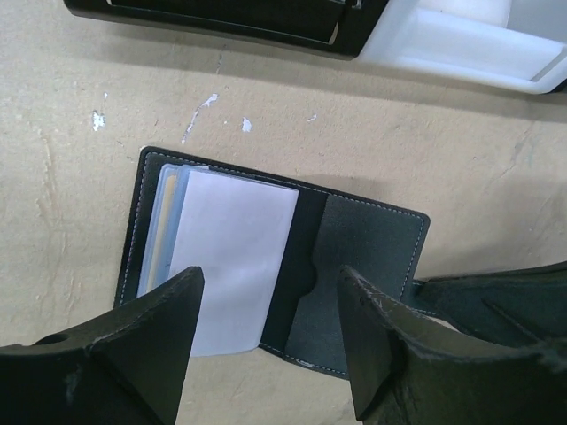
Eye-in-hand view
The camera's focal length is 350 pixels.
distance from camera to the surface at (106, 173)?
0.169m, roughly.
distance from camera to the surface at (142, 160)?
0.171m, roughly.
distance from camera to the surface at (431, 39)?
0.155m, roughly.
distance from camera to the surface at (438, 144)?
0.217m, roughly.
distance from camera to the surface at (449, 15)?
0.151m, roughly.
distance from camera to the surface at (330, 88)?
0.190m, roughly.
